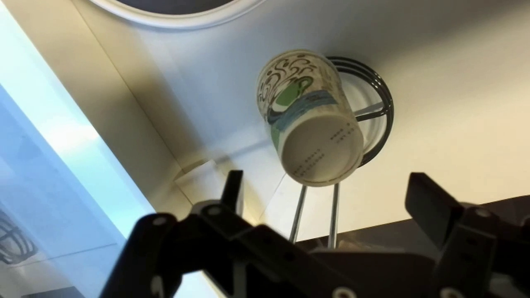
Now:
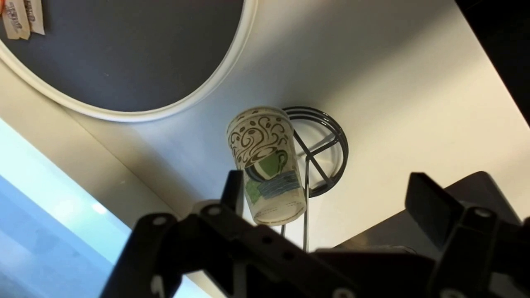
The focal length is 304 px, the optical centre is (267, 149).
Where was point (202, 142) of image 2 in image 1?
[219, 74]
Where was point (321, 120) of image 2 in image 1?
[373, 82]
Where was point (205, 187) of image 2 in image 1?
[208, 130]
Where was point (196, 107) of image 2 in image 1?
[223, 28]
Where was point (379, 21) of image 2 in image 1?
out of view
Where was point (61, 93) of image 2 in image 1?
out of view
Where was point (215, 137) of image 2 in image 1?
[236, 72]
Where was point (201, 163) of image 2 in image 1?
[211, 100]
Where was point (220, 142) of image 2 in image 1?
[240, 80]
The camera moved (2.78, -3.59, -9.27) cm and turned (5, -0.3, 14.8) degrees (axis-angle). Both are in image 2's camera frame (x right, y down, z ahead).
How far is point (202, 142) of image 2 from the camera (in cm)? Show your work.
In image 1: (219, 74)
Lens distortion: small
Corrected for the turn = (219, 74) rotated by (-5, 0.3, -14.8) degrees = (207, 116)
Disparity in y = 116 - 142 = -26 px
Pixels from centre = 116 - 149 = -33 px
Depth = (focal length * move down - pixels from centre * move ahead) / disparity = (304 * (-3.59) - (-33) * (-9.27)) / (-26) = (-1091.36 - 305.91) / (-26) = -1397.27 / (-26) = 53.7 cm
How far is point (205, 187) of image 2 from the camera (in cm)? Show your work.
In image 1: (208, 130)
Lens distortion: small
Corrected for the turn = (208, 130) rotated by (-5, 0.3, -14.8) degrees = (210, 172)
Disparity in y = 172 - 187 = -15 px
Pixels from centre = 172 - 149 = 23 px
Depth = (focal length * move down - pixels from centre * move ahead) / disparity = (304 * (-3.59) - 23 * (-9.27)) / (-15) = (-1091.36 - (-213.21)) / (-15) = -878.15 / (-15) = 58.5 cm
